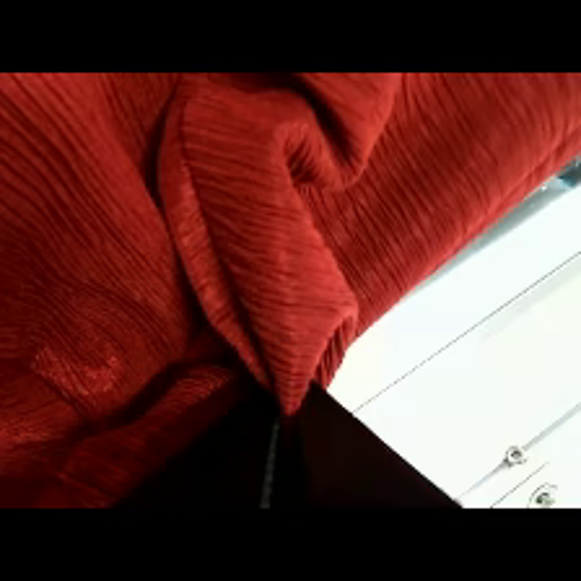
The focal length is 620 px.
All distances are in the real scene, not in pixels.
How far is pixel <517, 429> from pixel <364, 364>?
115 mm
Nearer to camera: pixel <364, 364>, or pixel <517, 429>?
Pixel <364, 364>
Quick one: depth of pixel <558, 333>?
295 mm
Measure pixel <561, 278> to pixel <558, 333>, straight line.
31 mm
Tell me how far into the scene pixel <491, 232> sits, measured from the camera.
248 mm
